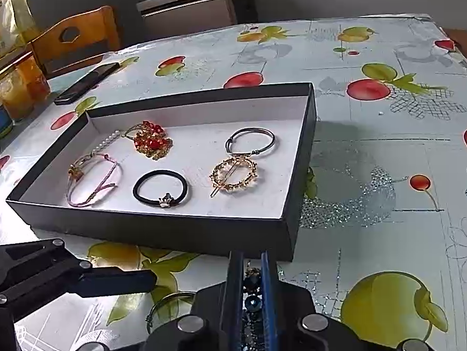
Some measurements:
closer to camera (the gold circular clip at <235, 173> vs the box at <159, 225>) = box
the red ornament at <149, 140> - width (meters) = 0.040
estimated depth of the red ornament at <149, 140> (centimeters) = 33.5
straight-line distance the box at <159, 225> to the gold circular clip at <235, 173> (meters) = 0.089
